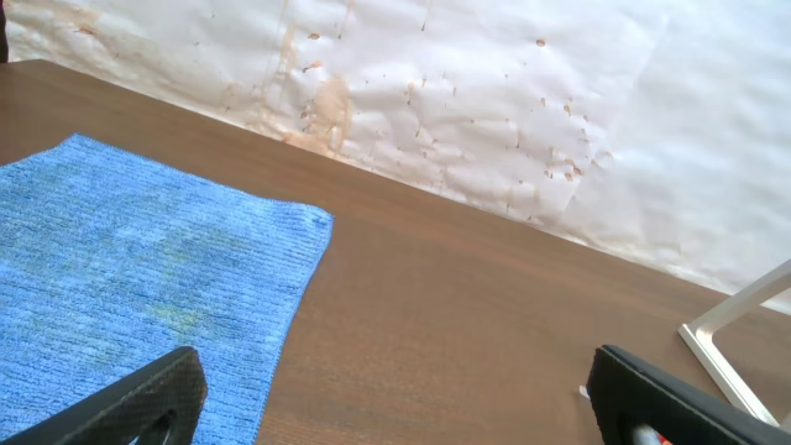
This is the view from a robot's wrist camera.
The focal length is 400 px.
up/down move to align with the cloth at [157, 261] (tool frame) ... 0.097 m down.
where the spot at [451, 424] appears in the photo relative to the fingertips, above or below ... Below.
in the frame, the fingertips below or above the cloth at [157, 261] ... Below.
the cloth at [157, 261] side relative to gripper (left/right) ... Left.
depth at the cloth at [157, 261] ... 0.323 m.
